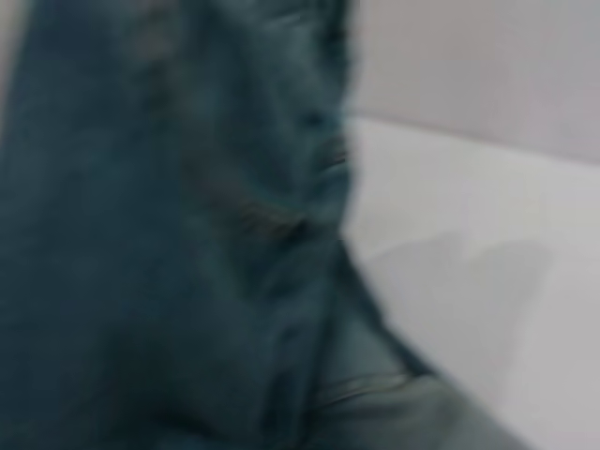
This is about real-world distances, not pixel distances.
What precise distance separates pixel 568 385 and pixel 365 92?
16.05 inches

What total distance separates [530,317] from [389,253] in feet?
0.354

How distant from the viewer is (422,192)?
44.6cm

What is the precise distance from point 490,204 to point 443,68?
15.7 centimetres

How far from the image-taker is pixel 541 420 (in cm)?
25.5

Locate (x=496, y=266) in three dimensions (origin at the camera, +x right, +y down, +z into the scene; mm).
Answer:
(116, 25, 350)

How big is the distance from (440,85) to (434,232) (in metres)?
0.180

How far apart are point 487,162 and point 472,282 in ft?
0.490

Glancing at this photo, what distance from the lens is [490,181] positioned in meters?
0.433

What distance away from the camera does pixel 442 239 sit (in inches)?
15.26

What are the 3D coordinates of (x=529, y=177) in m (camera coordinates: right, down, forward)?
(0.165, -0.036, 0.424)

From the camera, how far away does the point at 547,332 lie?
0.975 feet

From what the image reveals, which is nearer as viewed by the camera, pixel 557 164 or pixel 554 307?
pixel 554 307

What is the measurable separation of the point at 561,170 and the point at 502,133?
7.6cm

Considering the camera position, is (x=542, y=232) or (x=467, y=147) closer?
(x=542, y=232)

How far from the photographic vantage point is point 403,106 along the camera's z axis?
22.34 inches

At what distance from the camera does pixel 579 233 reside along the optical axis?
35.7 centimetres

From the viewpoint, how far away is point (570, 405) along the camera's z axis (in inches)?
10.10

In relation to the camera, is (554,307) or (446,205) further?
(446,205)

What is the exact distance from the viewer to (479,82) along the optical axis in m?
0.481

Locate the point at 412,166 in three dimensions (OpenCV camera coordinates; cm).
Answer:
(9.1, -5.2, 48.7)
